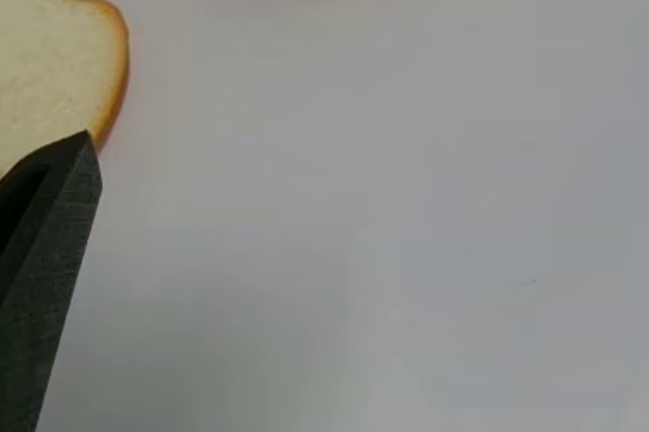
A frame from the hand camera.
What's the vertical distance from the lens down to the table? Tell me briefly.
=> The camera is at 362 millimeters.
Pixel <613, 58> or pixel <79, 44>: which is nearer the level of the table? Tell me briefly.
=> Pixel <613, 58> is lower.
